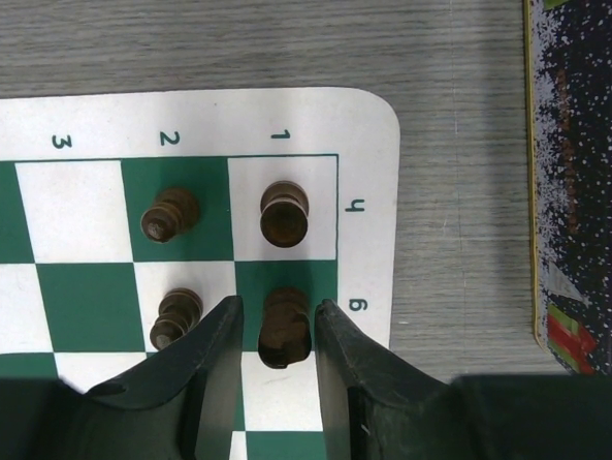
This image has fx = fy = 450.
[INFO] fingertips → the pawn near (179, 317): 3 cm
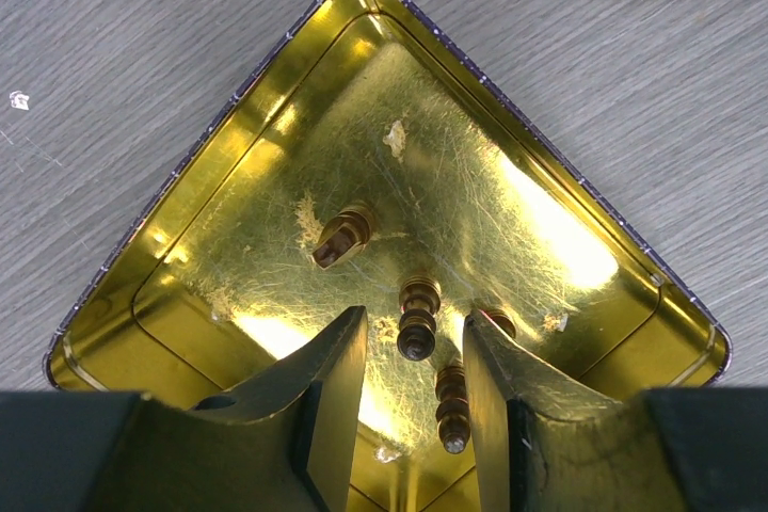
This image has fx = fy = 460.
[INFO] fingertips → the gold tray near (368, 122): 8 cm
